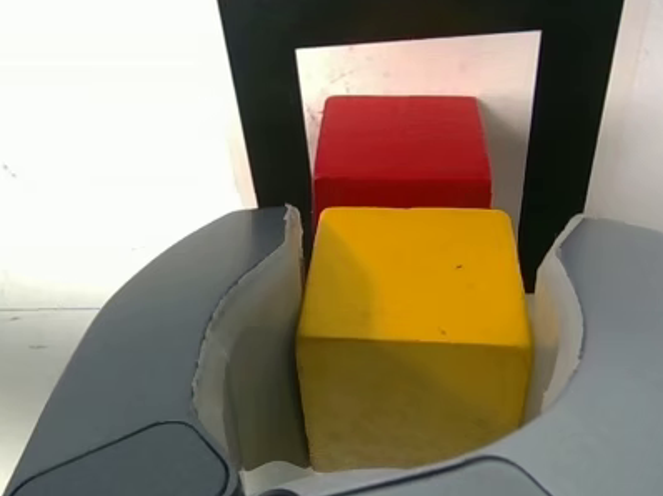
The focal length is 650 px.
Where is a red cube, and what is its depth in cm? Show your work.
Position in the image: (402, 152)
Opposite edges: (315, 159), (488, 159)
Apparent size = 488 − 315 = 173 px
Actual size ≈ 3.9 cm
Depth = focal length × actual size / apparent size = 650 × 3.9 / 173 = 14.7 cm
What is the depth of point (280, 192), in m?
0.20
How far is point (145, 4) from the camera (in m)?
0.16
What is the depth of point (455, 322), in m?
0.10
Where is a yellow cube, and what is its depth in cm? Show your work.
Position in the image: (413, 330)
Opposite edges: (297, 339), (530, 339)
Apparent size = 530 − 297 = 233 px
Actual size ≈ 3.6 cm
Depth = focal length × actual size / apparent size = 650 × 3.6 / 233 = 10.0 cm
